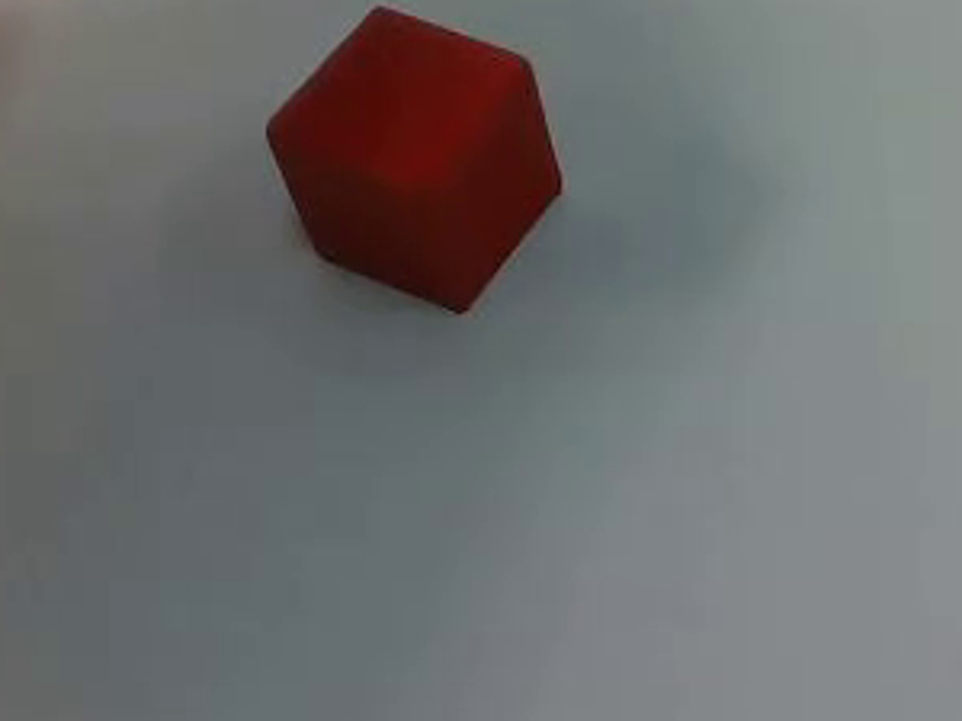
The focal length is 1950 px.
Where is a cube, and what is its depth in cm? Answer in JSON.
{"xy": [412, 155], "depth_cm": 47.2}
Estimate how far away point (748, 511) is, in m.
0.456
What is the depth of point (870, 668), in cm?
42.6
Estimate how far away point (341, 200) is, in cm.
48.6
